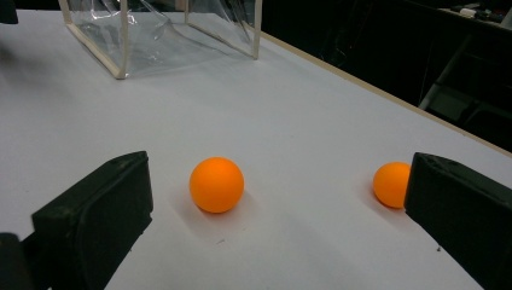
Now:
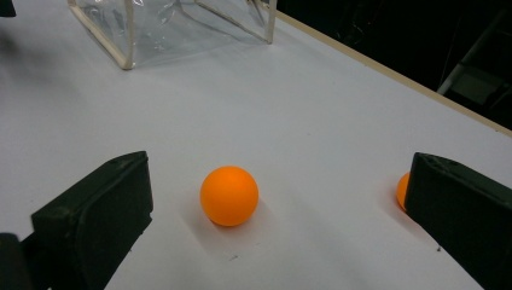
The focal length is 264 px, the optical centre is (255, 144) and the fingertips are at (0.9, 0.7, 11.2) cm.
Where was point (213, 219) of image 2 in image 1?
[201, 206]
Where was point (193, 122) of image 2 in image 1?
[184, 125]
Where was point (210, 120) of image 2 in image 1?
[200, 123]
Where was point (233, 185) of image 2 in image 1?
[221, 175]
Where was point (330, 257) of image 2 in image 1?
[312, 242]
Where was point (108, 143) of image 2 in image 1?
[103, 142]
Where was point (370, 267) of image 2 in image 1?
[350, 252]
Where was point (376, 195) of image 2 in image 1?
[354, 189]
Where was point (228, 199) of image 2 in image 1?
[215, 186]
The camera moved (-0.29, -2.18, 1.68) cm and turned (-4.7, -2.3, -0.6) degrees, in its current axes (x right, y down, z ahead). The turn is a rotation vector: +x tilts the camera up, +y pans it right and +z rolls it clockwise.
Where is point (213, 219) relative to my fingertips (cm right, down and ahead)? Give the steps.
Same point in image 1: (201, 206)
Lens distortion: small
Without the rotation = (201, 206) rotated by (4.7, 2.3, 0.6) degrees = (212, 183)
Parallax in y = 183 − 219 = -36 px
Pixels from centre = 183 − 144 = 39 px
Depth = (focal length × move down − pixels from centre × move ahead) / parallax = (264 × (-2.18) − 39 × 1.68) / (-36) = (-575.52 − 65.52) / (-36) = -641.04 / (-36) = 17.8 cm
Right of the camera = (x − centre x) × depth / focal length = (213 − 255) × 17.8 / 264 = -2.8 cm
Down from the camera = (y − centre y) × depth / focal length = (219 − 144) × 17.8 / 264 = 5.1 cm
From the fingertips = (right, down, depth) − fingertips = (-2.8, 5.1, 17.8) − (0.9, 0.7, 11.2) = (-3.7, 4.4, 6.6) cm
Is that point where the fingertips would close? no
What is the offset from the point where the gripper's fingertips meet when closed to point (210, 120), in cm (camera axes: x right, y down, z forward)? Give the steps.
Same point in image 1: (200, 123)
Lens distortion: small
Without the rotation = (200, 123) rotated by (4.7, 2.3, 0.6) degrees = (211, 101)
Parallax in y = 101 − 120 = -19 px
Pixels from centre = 101 − 144 = -43 px
Depth = (focal length × move down − pixels from centre × move ahead) / parallax = (264 × (-2.18) − (-43) × 1.68) / (-19) = (-575.52 − (-72.24)) / (-19) = -503.28 / (-19) = 26.5 cm
Right of the camera = (x − centre x) × depth / focal length = (210 − 255) × 26.5 / 264 = -4.5 cm
Down from the camera = (y − centre y) × depth / focal length = (120 − 144) × 26.5 / 264 = -2.4 cm
From the fingertips = (right, down, depth) − fingertips = (-4.5, -2.4, 26.5) − (0.9, 0.7, 11.2) = (-5.4, -3.1, 15.3) cm
Is that point where the fingertips would close? no
